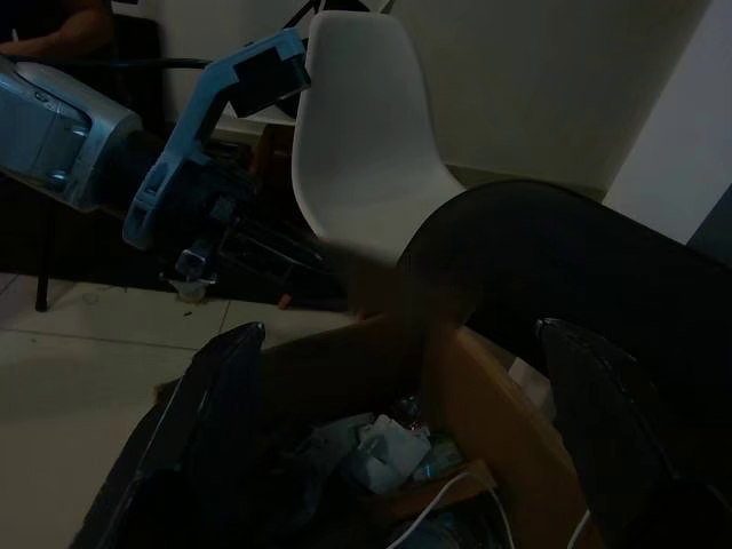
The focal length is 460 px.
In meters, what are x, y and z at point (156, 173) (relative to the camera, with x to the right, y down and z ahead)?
(-0.096, -0.044, 0.211)

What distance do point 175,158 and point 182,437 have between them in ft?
0.57

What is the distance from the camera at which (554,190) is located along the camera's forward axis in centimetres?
50.1

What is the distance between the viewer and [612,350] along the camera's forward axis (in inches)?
3.36

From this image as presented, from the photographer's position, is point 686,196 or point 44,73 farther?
point 686,196

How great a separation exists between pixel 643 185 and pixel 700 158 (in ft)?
0.25

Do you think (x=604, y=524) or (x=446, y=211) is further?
(x=446, y=211)

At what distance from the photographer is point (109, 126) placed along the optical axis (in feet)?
0.71

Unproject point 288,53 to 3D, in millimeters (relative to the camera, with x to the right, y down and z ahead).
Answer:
(-35, -98, 209)

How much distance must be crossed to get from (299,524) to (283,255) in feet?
1.05

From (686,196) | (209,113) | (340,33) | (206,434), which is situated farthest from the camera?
(340,33)

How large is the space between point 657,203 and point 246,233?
0.47m

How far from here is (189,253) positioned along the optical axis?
211mm

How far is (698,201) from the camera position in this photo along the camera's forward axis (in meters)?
0.45

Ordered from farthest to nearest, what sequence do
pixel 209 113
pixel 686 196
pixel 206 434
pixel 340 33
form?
pixel 340 33 > pixel 686 196 > pixel 209 113 > pixel 206 434

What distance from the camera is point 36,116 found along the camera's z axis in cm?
21.0

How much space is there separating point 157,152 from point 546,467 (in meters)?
0.43

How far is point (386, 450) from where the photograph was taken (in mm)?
533

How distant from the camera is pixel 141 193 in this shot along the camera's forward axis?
0.21 metres

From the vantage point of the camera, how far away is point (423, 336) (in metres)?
0.59

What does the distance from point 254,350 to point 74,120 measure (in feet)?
0.59

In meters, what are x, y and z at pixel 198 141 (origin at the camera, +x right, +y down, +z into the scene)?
(-0.077, -0.059, 0.214)

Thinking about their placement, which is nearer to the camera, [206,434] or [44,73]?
[206,434]
